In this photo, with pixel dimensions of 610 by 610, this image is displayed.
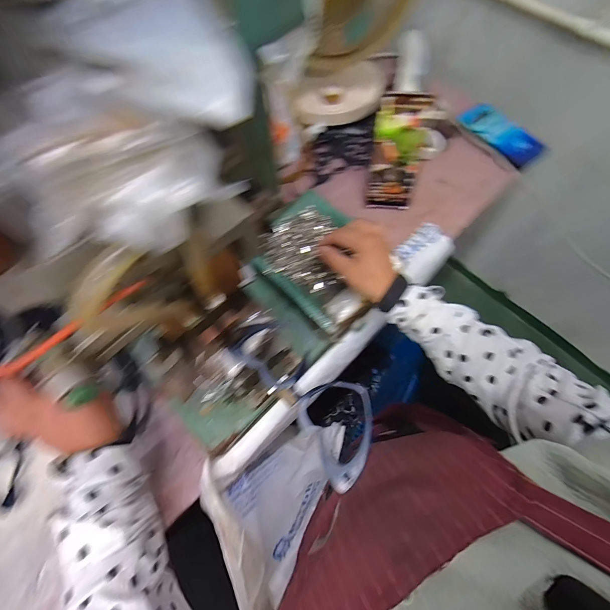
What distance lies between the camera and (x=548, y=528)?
18.2cm

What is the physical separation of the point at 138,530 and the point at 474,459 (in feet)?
1.026

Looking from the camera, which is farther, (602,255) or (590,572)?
(602,255)

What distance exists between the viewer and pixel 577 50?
640mm

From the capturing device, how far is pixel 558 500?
0.189 meters

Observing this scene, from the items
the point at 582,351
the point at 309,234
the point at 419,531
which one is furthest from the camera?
the point at 582,351

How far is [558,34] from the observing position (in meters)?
0.657

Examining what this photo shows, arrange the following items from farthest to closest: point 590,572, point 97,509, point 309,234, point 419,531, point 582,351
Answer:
point 582,351
point 309,234
point 97,509
point 419,531
point 590,572

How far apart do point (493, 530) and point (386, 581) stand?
81 mm

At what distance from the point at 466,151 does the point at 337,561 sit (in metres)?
0.668

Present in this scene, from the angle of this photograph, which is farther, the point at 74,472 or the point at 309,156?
the point at 309,156

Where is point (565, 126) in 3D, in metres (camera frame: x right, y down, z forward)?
(0.662, -0.454, 0.756)

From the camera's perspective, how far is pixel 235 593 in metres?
0.314

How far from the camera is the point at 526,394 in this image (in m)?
0.299

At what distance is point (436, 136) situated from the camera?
0.551 metres

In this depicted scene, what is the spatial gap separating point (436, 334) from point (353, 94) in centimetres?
46.3

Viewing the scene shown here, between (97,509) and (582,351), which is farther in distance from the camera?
(582,351)

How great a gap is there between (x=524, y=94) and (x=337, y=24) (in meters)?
0.654

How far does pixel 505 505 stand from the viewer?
0.671 ft

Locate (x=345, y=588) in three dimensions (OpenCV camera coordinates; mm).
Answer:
(29, 204, 214)

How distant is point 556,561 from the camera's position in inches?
6.74

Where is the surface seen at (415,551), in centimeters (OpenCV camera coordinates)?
(7.9, 17.6, 21.2)

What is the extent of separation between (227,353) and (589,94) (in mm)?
964
